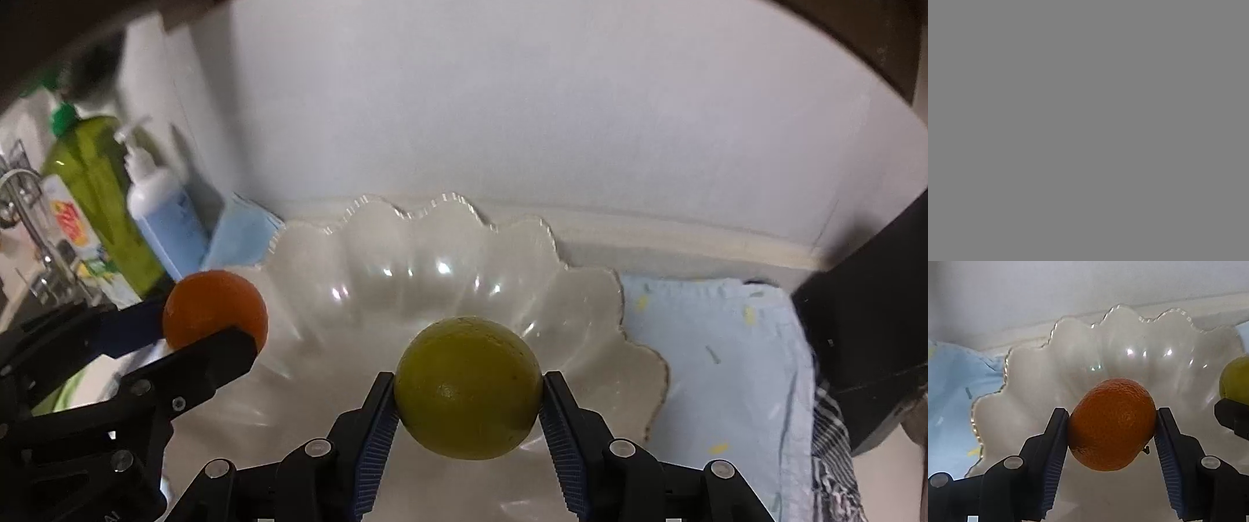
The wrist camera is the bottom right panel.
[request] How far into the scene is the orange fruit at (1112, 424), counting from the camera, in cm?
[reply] ~10.2 centimeters
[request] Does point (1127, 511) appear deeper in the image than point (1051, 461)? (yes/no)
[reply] yes
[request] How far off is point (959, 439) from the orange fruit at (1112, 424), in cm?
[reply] ~20.1 centimeters
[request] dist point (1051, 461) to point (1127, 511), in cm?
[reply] ~14.0 centimeters
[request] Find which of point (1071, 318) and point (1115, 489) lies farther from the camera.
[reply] point (1071, 318)
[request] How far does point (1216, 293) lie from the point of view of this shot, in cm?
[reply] ~30.4 centimeters
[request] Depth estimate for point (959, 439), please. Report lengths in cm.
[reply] ~23.9 centimeters
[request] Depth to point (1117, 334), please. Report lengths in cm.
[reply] ~26.5 centimeters
